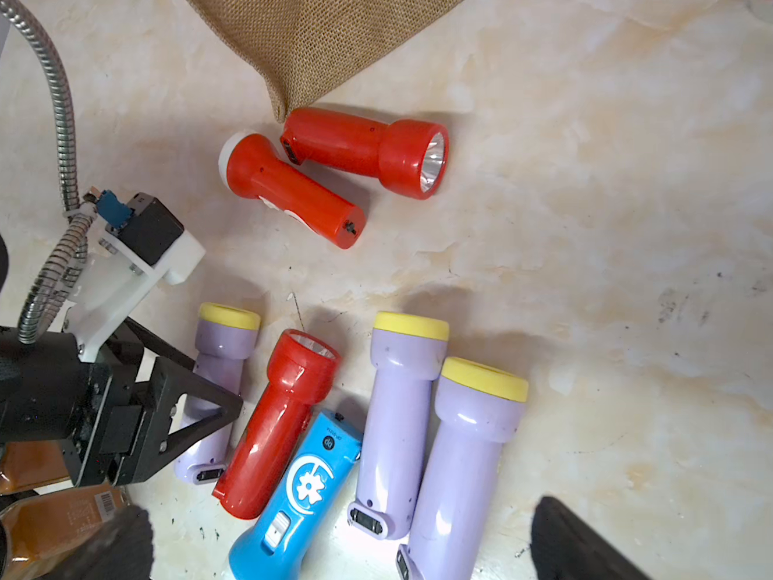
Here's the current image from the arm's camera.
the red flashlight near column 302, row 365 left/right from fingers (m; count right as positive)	-0.026
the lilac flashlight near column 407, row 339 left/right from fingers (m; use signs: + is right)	+0.037
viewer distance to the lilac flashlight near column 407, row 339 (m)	0.225
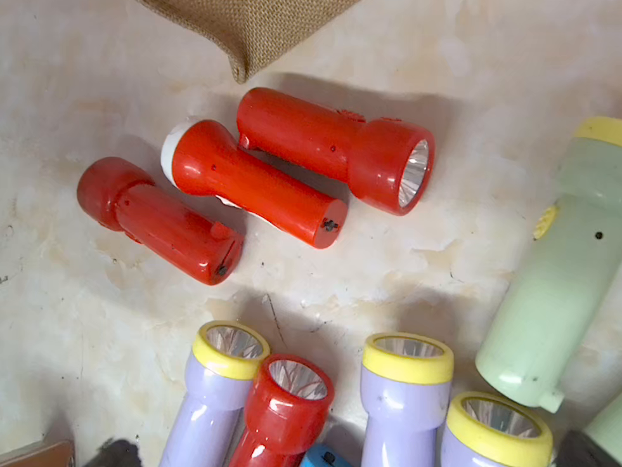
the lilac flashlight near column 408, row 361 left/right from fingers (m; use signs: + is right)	+0.027
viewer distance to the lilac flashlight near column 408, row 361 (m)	0.201
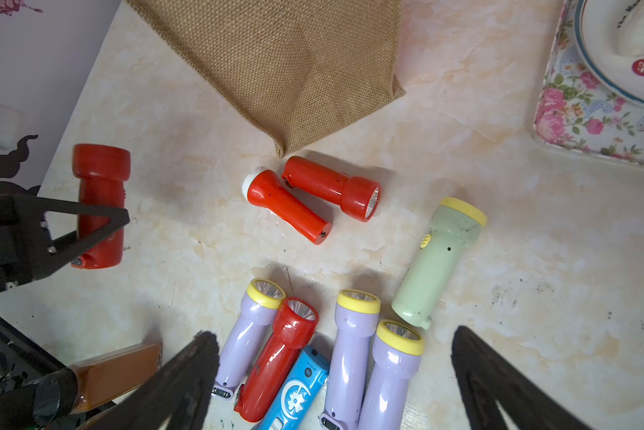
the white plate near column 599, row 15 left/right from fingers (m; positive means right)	+0.281
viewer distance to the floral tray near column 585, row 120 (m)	0.253
